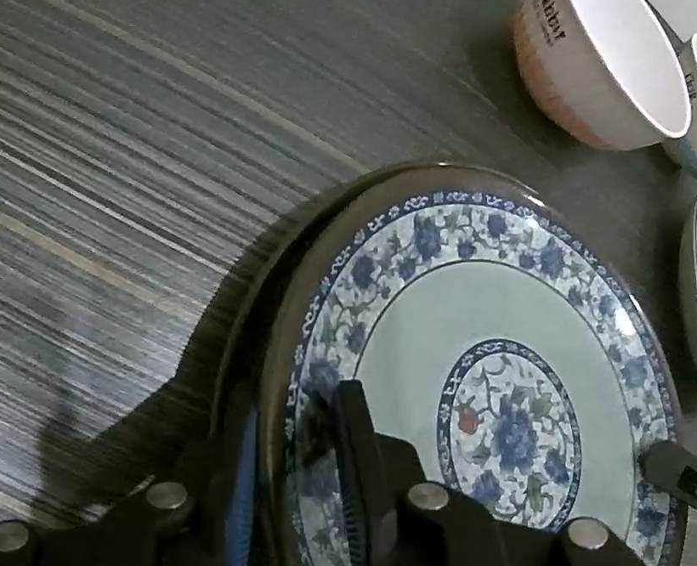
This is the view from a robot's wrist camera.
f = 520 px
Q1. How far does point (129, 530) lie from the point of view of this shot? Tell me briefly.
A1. Approximately 67 mm.

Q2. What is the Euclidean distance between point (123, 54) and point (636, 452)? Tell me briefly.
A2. roughly 261 mm

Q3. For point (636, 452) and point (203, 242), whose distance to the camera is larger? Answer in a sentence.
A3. Point (636, 452) lies farther out.

